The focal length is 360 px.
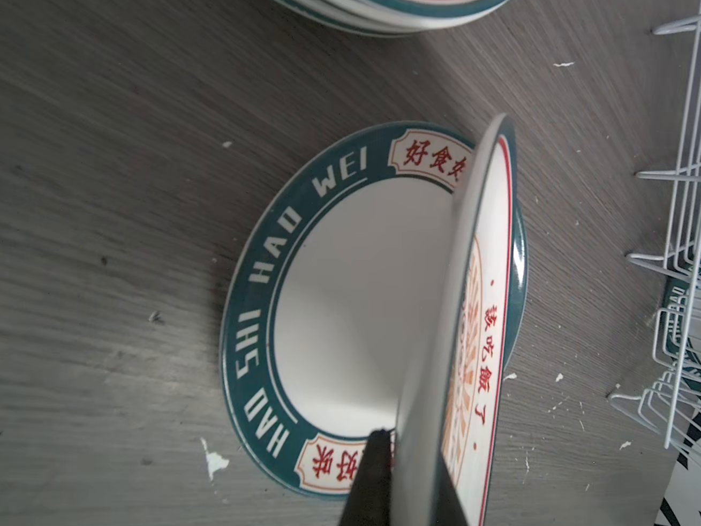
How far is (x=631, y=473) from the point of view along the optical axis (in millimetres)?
445

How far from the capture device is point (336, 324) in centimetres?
16.8

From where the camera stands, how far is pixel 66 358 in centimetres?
13.3

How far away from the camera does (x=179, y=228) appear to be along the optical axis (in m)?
0.14

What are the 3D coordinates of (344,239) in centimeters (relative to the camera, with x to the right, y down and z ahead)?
(-0.1, -1.0, 15.9)

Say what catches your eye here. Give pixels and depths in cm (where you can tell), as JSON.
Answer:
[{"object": "green-rimmed plate", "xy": [260, 275], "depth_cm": 14.1}, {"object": "sunburst plate", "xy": [472, 329]}]

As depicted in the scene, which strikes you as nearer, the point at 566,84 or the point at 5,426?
the point at 5,426

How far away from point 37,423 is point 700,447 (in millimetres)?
908

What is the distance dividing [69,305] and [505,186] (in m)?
0.17

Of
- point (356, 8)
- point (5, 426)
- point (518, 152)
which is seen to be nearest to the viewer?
point (356, 8)

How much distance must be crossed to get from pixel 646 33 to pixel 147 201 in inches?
14.59

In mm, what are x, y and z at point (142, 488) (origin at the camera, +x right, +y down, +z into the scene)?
(-79, 81, 154)

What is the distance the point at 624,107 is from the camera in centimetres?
26.4

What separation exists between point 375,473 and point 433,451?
0.055ft

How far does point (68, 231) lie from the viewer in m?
0.12

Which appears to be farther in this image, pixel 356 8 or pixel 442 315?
pixel 356 8

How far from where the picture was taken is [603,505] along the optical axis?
41.3 cm

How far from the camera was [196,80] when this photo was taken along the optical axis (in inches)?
5.14
